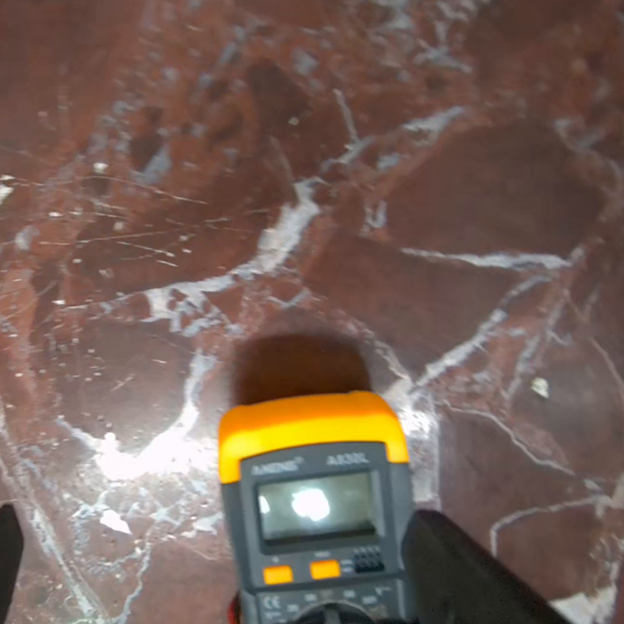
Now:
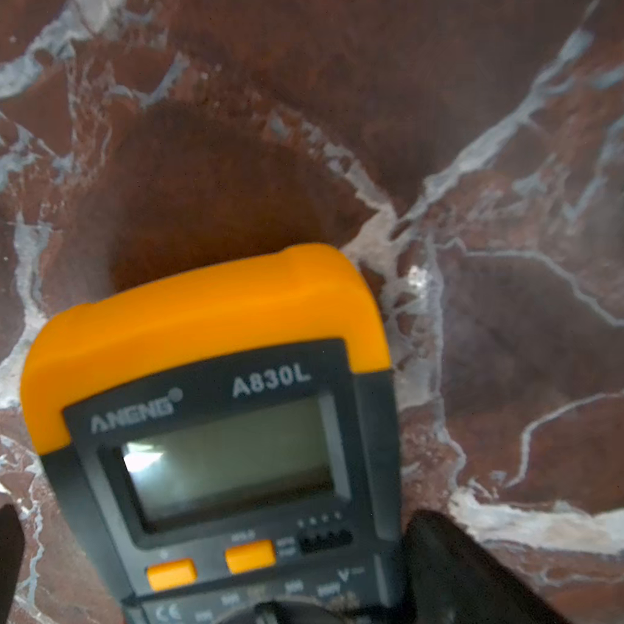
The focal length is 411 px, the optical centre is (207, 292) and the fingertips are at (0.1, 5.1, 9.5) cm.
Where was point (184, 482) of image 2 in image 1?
[293, 515]
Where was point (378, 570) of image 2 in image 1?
[400, 591]
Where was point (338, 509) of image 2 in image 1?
[377, 544]
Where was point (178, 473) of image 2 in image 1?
[290, 509]
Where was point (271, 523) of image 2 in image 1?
[339, 548]
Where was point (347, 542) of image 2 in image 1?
[381, 569]
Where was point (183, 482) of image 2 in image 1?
[292, 515]
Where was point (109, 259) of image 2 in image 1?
[245, 381]
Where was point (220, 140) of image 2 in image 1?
[320, 329]
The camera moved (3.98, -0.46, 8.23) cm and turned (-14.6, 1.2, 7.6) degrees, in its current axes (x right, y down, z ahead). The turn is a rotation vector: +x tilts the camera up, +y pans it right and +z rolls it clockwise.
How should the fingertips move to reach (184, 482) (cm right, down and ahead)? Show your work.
Same point in image 1: (293, 515)
Lens distortion: small
Without the rotation = (293, 515) rotated by (14.6, -1.2, -7.6) degrees = (296, 382)
Parallax in x = 296 − 184 = 112 px
Pixels from centre = 296 − 207 = 89 px
Depth = (focal length × move right − pixels from centre × move ahead) / parallax = (411 × 3.98 − 89 × 8.23) / 112 = (1635.78 − 732.47) / 112 = 903.31 / 112 = 8.1 cm
Right of the camera ≈ -0.5 cm
Down from the camera ≈ 3.5 cm
From the fingertips = (right, down, depth) − fingertips = (-0.5, 3.5, 8.1) − (0.1, 5.1, 9.5) = (-0.6, -1.6, -1.4) cm
Between the fingers? no
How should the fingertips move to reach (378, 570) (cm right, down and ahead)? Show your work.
Same point in image 1: (400, 591)
Lens distortion: small
Without the rotation = (400, 591) rotated by (14.6, -1.2, -7.6) degrees = (393, 429)
Parallax in y = 429 − 570 = -141 px
Pixels from centre = 429 − 292 = 137 px
Depth = (focal length × move down − pixels from centre × move ahead) / parallax = (411 × (-0.46) − 137 × 8.23) / (-141) = (-189.06 − 1127.51) / (-141) = -1316.57 / (-141) = 9.3 cm
Right of the camera ≈ 3.9 cm
Down from the camera ≈ 5.9 cm
From the fingertips = (right, down, depth) − fingertips = (3.9, 5.9, 9.3) − (0.1, 5.1, 9.5) = (3.8, 0.8, -0.2) cm
Between the fingers? maybe
